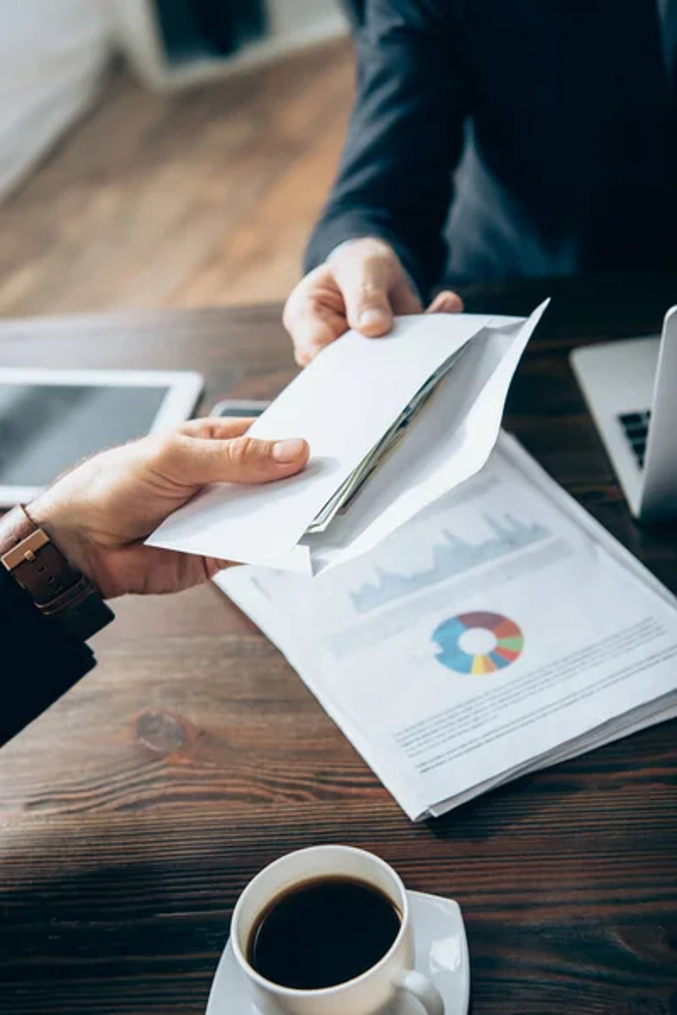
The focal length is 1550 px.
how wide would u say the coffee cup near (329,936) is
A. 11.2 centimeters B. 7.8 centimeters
B. 7.8 centimeters
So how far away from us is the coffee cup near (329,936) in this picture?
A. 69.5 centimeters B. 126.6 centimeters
A. 69.5 centimeters
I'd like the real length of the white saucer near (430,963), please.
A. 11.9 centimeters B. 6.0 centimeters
A. 11.9 centimeters
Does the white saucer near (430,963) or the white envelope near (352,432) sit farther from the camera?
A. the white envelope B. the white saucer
A. the white envelope
